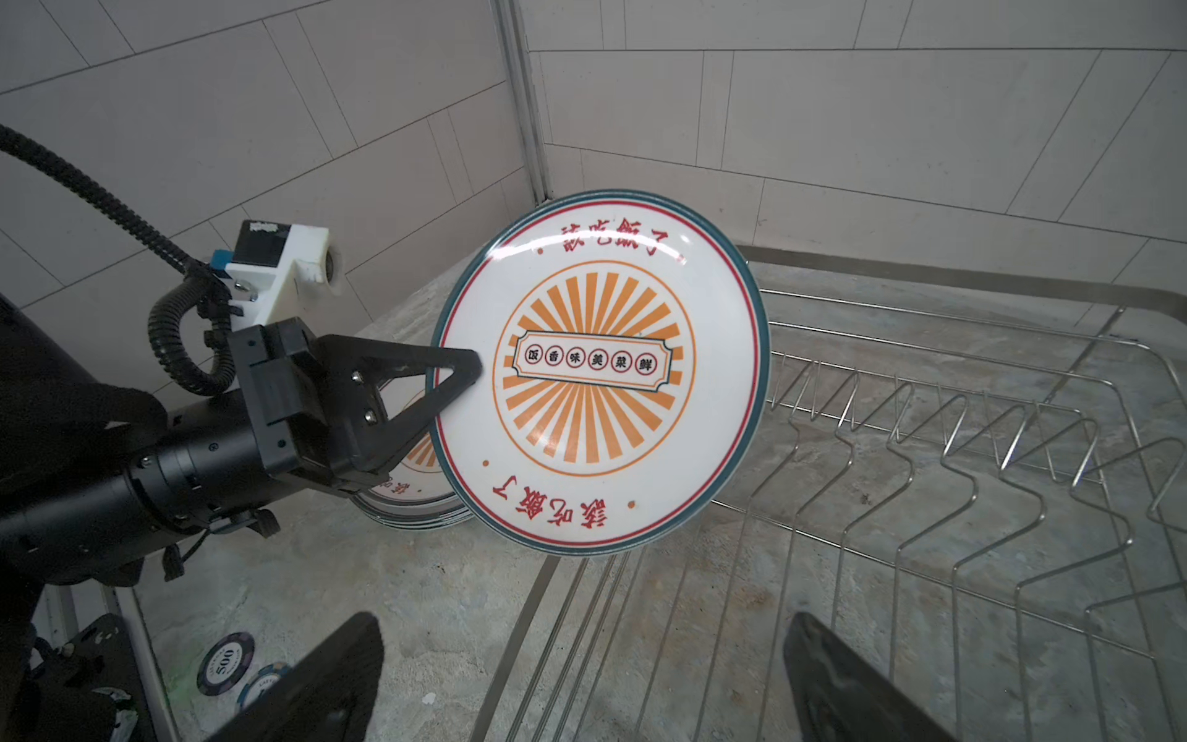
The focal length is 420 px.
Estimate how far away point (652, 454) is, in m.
0.197
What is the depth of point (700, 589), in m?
0.302
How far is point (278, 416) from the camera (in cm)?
17.5
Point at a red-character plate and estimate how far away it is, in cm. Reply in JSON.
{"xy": [608, 313], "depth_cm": 22.4}
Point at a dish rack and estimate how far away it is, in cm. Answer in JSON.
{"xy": [949, 503], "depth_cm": 31.3}
